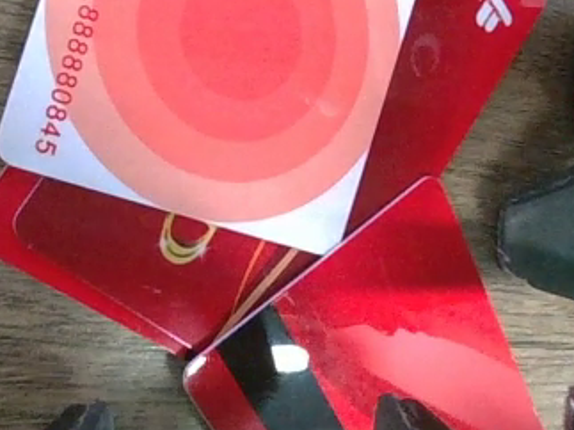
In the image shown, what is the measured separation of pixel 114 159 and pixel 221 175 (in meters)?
0.02

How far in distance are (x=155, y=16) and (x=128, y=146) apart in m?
0.02

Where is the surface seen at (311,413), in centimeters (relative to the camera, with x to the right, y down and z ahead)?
(0.4, 3.2, 11.4)

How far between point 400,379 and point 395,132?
1.68 inches

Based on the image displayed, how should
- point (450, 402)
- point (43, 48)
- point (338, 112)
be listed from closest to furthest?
point (43, 48) → point (338, 112) → point (450, 402)

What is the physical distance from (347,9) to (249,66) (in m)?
0.02

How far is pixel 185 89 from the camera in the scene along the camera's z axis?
0.10 m

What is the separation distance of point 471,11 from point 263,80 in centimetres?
4.2

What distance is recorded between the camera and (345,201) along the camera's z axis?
0.364 feet

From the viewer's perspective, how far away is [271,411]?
4.35 inches

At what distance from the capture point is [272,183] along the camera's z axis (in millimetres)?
104

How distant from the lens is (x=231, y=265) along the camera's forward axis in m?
0.10

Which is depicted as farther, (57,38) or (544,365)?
(544,365)

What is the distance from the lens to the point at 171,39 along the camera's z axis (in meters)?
0.09

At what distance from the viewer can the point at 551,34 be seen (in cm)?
13.0

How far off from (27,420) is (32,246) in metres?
0.02

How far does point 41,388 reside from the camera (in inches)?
3.70

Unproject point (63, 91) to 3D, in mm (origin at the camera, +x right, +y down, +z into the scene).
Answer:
(-29, -16, 88)

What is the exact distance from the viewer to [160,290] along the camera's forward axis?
99mm

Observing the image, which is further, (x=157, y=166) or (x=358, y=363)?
(x=358, y=363)

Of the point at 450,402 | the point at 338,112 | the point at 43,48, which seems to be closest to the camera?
the point at 43,48

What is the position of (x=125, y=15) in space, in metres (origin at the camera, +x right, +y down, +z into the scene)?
(-0.021, -0.026, 0.090)

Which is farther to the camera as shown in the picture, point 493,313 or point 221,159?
point 493,313
